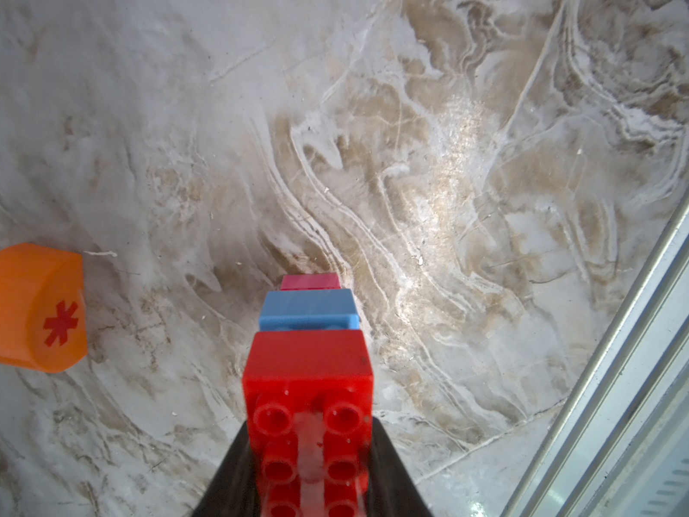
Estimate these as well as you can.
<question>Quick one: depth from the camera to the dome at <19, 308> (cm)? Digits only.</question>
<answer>12.0</answer>
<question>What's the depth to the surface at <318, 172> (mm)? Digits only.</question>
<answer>151</answer>
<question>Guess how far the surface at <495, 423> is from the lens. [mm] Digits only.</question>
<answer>215</answer>
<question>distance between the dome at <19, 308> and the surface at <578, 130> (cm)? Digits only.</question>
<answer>28.3</answer>
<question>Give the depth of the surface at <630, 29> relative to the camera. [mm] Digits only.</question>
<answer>150</answer>
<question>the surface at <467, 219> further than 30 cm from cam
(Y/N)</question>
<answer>N.</answer>
